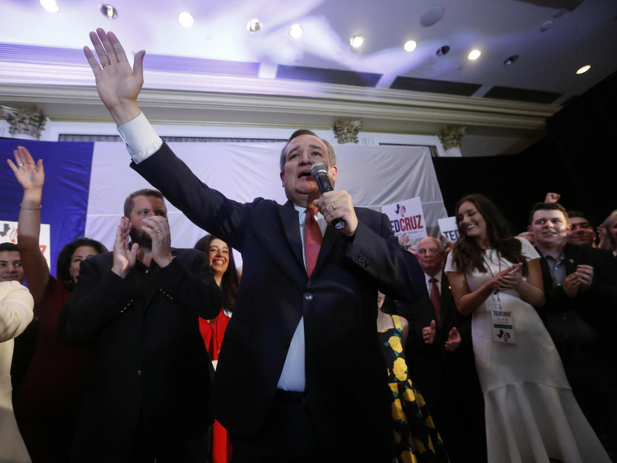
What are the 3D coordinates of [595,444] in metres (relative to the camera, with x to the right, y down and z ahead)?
(1.44, 1.07, 1.66)

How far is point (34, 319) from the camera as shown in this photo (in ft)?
5.41

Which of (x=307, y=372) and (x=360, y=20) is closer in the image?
(x=307, y=372)

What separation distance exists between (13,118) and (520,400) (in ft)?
21.5

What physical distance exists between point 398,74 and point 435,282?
3789 millimetres

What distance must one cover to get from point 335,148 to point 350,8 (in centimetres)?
184

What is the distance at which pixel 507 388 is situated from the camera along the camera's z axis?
6.00 ft

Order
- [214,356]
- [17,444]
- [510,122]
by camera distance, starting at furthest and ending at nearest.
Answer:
[510,122] → [214,356] → [17,444]

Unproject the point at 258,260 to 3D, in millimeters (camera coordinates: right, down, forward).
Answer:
(-160, 91, 996)

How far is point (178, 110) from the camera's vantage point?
4960 mm

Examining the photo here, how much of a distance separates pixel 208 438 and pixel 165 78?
492 centimetres

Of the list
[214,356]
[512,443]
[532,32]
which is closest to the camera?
[512,443]

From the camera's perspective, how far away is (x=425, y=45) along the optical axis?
4788 mm

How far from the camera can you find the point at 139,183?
4142 mm

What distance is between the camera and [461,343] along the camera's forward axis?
222 cm

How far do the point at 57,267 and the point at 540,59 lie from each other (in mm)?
7081

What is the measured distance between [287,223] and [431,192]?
4.94 metres

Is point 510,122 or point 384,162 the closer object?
point 384,162

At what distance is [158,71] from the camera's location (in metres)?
4.64

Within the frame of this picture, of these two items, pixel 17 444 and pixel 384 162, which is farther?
pixel 384 162

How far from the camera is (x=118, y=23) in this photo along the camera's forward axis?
3793 millimetres

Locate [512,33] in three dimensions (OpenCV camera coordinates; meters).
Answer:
(3.00, -2.93, 4.82)

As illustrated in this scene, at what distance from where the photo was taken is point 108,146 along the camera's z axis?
4.14m
